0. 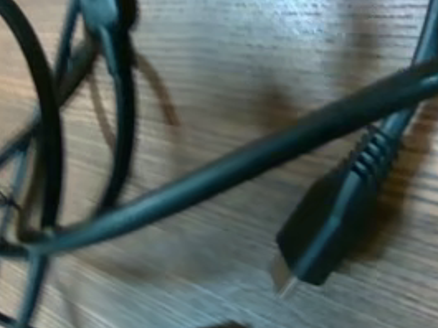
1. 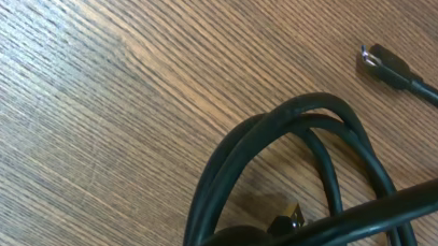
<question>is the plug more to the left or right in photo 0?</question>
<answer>Right</answer>
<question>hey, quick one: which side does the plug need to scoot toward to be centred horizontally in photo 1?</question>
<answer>Left</answer>
